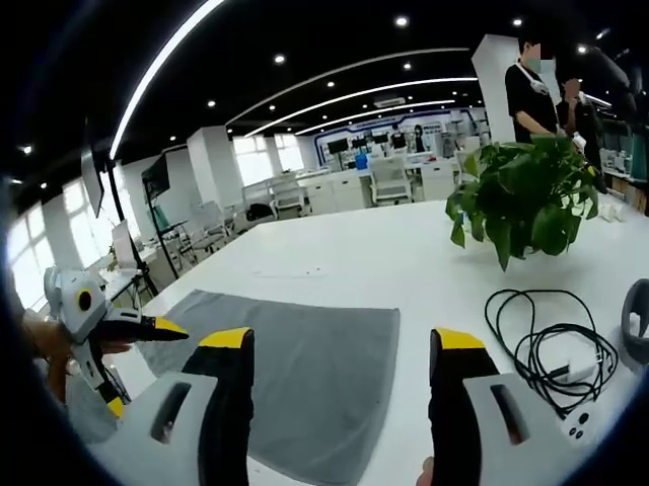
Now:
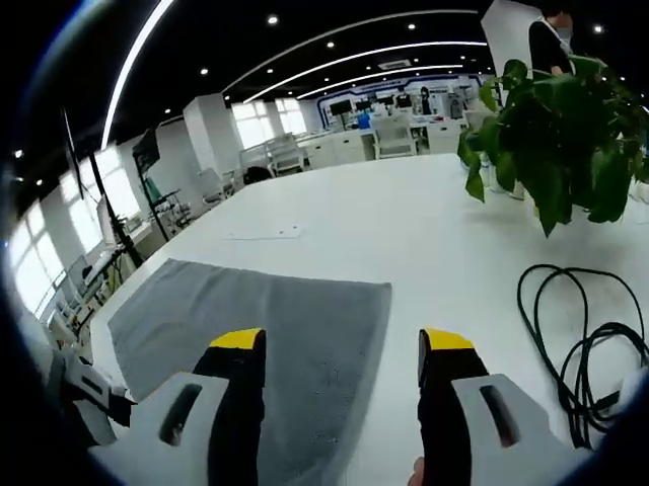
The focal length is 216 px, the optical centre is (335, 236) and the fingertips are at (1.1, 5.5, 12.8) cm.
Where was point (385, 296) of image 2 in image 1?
[396, 318]
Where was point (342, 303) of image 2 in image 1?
[366, 324]
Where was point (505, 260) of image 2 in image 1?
[477, 288]
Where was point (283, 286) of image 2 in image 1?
[314, 313]
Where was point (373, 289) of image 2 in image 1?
[386, 313]
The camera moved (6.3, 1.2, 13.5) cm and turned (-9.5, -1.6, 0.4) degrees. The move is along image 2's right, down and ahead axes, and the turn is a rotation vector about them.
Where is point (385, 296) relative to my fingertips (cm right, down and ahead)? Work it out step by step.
Match in image 1: (396, 318)
Lens distortion: too large to triangulate
Depth by eye ≈ 25.7 cm
Right of the camera ≈ 6.3 cm
Down from the camera ≈ 7.4 cm
Offset = (right, down, depth) − fingertips = (6.3, 7.4, 25.7) − (1.1, 5.5, 12.8) = (5.2, 1.9, 12.9) cm
Would closing now pinch that exact spot? no
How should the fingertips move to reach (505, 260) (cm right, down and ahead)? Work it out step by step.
Match in image 1: (477, 288)
Lens distortion: too large to triangulate
Depth by eye ≈ 23.4 cm
Right of the camera ≈ 24.1 cm
Down from the camera ≈ 3.4 cm
Offset = (right, down, depth) − fingertips = (24.1, 3.4, 23.4) − (1.1, 5.5, 12.8) = (23.0, -2.1, 10.6) cm
Would closing now pinch that exact spot? no
